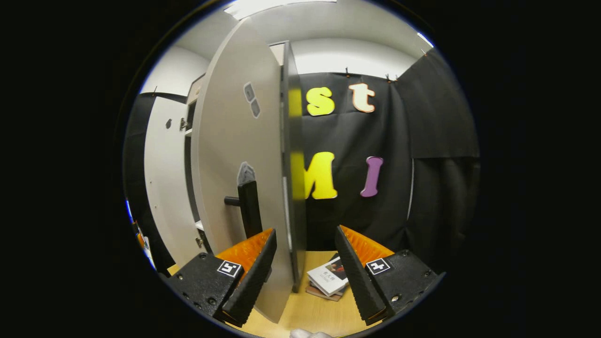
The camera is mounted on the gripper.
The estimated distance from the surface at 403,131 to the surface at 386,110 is 201 mm.
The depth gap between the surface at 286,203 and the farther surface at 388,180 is 435 mm.
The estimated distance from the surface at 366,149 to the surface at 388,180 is 272 mm.
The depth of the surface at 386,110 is 699 mm.
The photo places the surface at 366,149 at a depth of 767 mm.
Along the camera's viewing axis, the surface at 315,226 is 870 mm out.
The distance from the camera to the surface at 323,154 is 797 mm.
